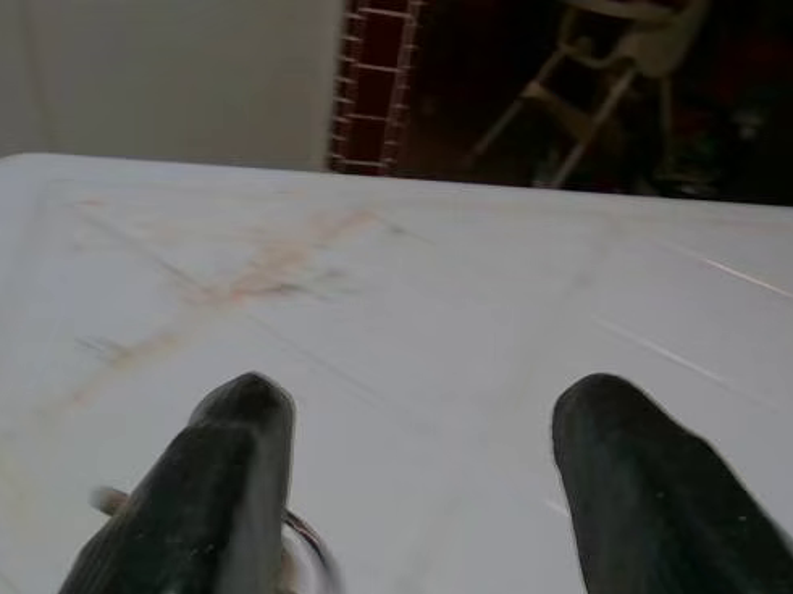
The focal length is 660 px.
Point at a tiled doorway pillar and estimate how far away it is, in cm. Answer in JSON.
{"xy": [378, 39], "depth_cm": 65.5}
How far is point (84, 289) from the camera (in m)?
0.240
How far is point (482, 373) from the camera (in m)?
0.240
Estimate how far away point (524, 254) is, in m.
0.323
